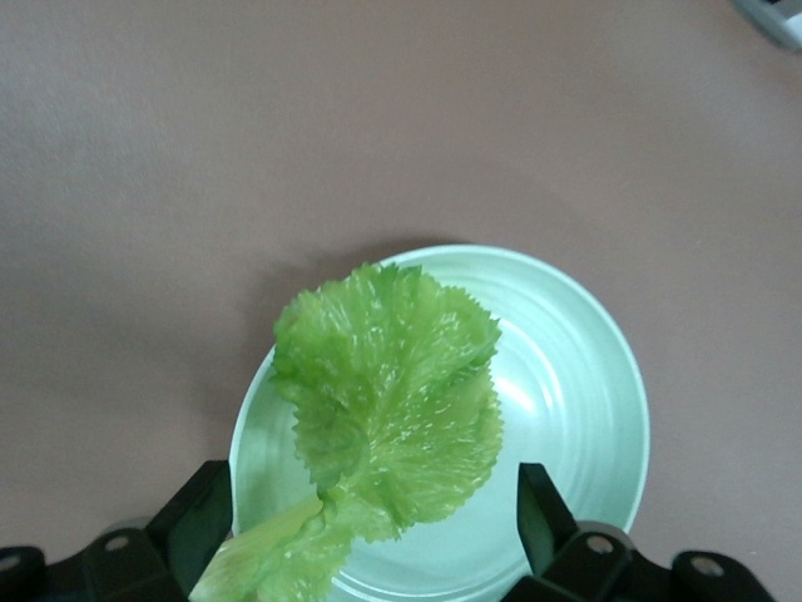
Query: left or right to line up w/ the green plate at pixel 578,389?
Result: Confirmed: right.
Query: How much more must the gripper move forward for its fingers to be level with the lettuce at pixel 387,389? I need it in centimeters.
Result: Around 3.6 cm to go.
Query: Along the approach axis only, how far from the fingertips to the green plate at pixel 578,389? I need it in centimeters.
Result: Roughly 7.9 cm.
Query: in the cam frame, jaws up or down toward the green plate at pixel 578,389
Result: Head up to aim at the green plate at pixel 578,389.
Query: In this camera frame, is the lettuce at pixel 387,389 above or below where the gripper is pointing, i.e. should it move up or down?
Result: The answer is up.
